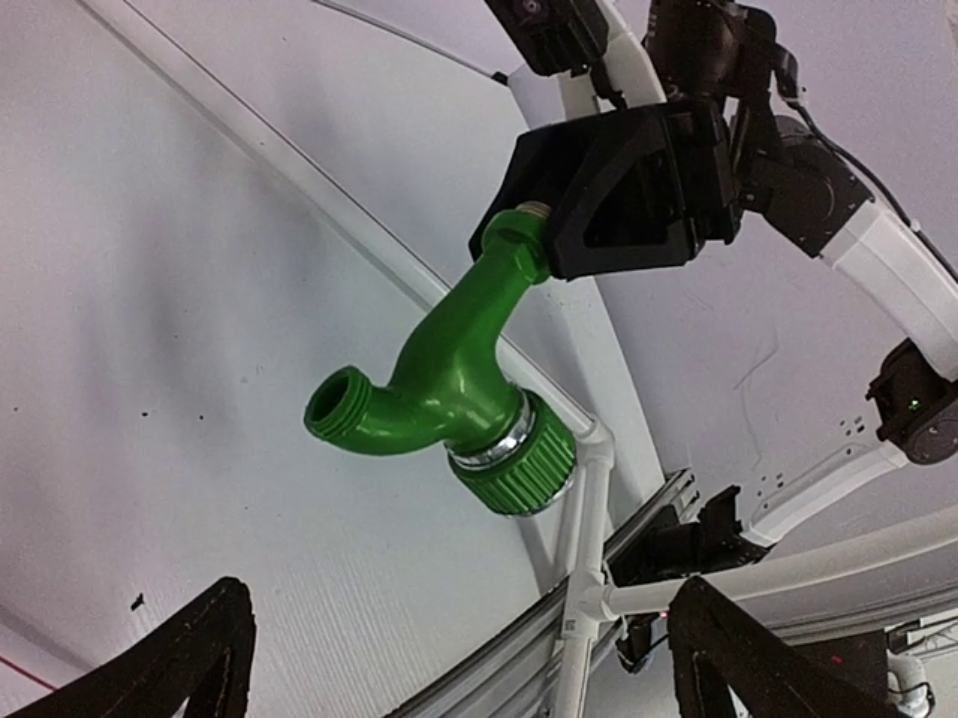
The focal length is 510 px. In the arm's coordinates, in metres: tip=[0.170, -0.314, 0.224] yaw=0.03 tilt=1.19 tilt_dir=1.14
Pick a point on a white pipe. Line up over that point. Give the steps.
White pipe: at (886, 546)
Where the gripper would land: (169, 588)
Error right in the image ≈ 0.319 m
Error up in the image ≈ 0.006 m
Image right, in the arm's axes = (cos(yaw), sin(yaw)) = (cos(0.03), sin(0.03)) = (1.000, 0.030)
Image up, in the arm's axes = (-sin(yaw), cos(yaw)) = (-0.030, 1.000)
Move = error right × image right + error up × image up = 0.319 × (1.000, 0.030) + 0.006 × (-0.030, 1.000) = (0.319, 0.016) m
New position = tip + move = (0.170, -0.314) + (0.319, 0.016) = (0.489, -0.298) m
Distance to move = √(0.319² + 0.016²) = 0.319 m
Lined up to begin with (within 0.02 m)? 0.319 ≥ 0.02, so no
